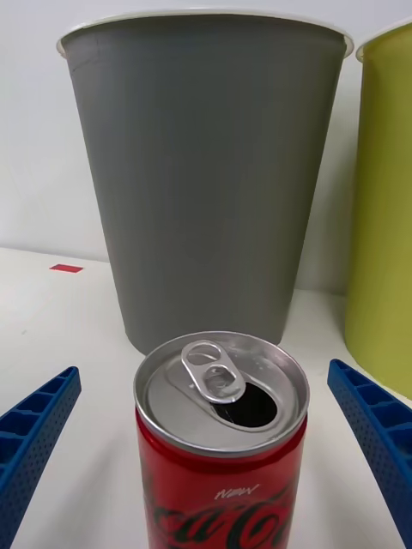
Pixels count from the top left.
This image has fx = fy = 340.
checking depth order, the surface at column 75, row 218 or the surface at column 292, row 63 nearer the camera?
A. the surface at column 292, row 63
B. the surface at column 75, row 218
A.
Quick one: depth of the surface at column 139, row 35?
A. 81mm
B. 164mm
B.
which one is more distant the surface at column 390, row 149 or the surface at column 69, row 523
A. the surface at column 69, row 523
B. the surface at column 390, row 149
B.
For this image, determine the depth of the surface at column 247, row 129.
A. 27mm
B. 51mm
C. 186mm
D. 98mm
C.
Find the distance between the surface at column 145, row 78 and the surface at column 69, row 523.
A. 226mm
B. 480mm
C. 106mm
A.
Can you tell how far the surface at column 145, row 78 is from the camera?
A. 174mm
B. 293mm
A.
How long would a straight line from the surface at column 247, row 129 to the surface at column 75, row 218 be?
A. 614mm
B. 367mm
B.
